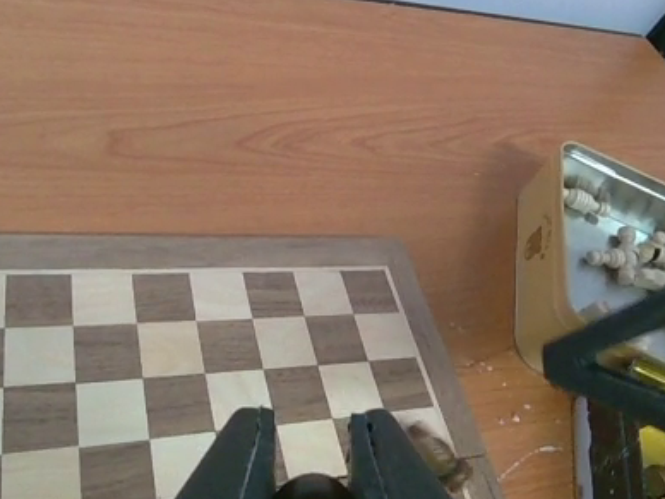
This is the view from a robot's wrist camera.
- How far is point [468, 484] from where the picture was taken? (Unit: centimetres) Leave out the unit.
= 35.3
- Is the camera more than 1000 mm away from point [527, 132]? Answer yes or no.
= No
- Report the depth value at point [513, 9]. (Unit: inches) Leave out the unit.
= 30.6
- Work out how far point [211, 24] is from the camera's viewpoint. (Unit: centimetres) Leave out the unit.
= 54.3
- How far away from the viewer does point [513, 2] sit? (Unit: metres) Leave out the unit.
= 0.769
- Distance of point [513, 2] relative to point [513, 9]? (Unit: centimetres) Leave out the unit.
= 1.0
